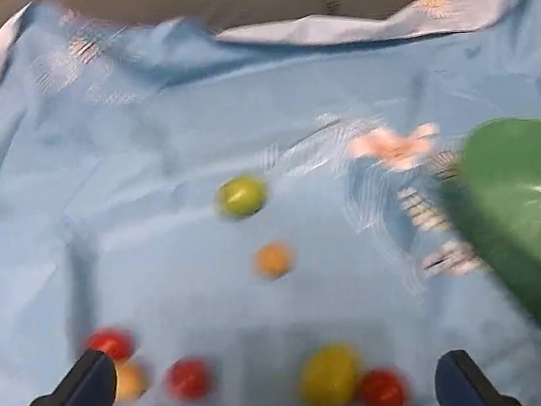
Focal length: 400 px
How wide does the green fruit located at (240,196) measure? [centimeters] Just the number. 4.3
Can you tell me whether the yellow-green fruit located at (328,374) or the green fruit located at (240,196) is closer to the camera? yellow-green fruit
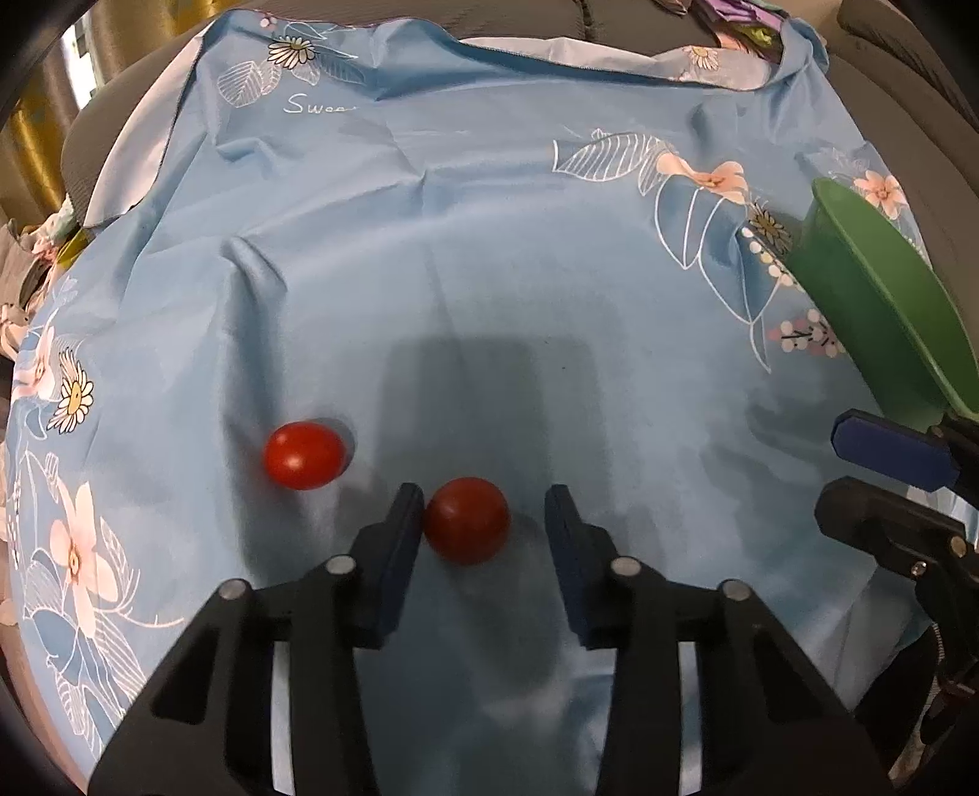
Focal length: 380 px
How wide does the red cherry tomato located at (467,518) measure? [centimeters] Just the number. 2.8
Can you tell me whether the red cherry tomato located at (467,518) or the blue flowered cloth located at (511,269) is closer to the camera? red cherry tomato
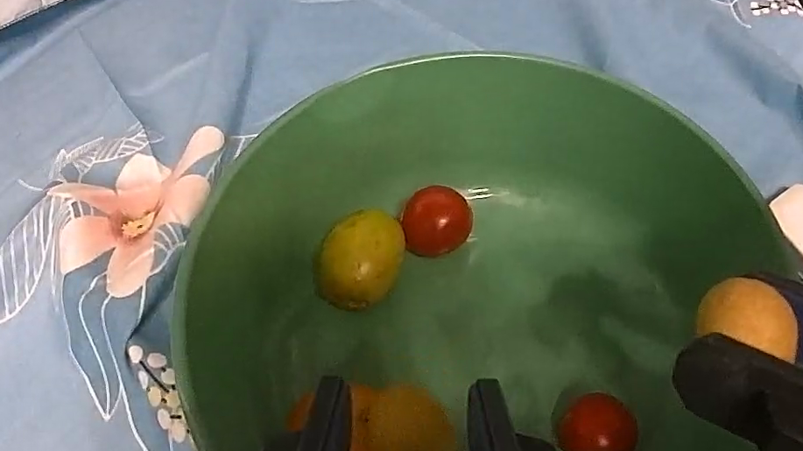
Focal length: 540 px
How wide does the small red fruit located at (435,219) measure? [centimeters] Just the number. 3.1
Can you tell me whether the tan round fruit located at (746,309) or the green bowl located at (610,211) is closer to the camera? tan round fruit
